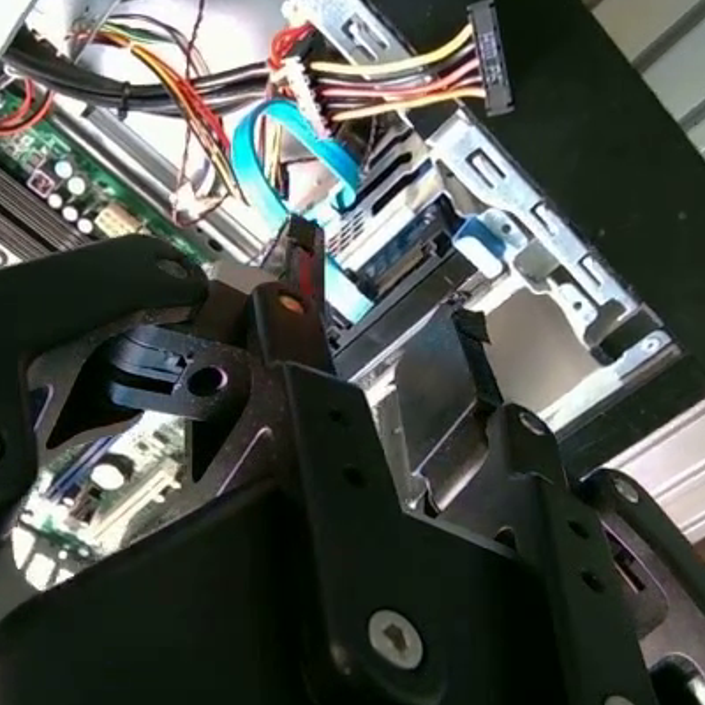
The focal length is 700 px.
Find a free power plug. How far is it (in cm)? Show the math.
Pixel: (485, 50)
Opposite edges: (480, 0), (501, 113)
Apparent size = sqrt((501 - 480)^2 + (113 - 0)^2) = 115 px
True size ≈ 2.4 cm
Distance from the camera = focal length * true size / apparent size = 700 * 2.4 / 115 = 14.6 cm
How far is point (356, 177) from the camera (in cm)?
25.9
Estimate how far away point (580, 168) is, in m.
0.181
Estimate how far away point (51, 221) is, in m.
0.355
